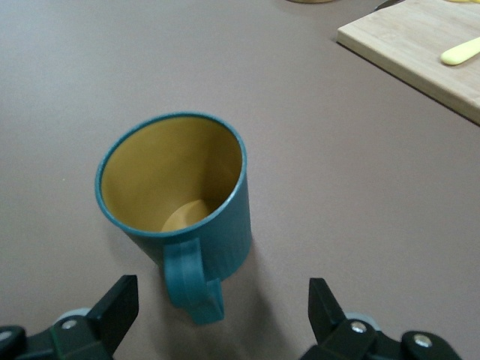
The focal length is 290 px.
Input: how far from the board at pixel column 421, row 49 are the gripper tips right now
(1) 0.35 meters
(2) 0.55 meters
Output: (1)
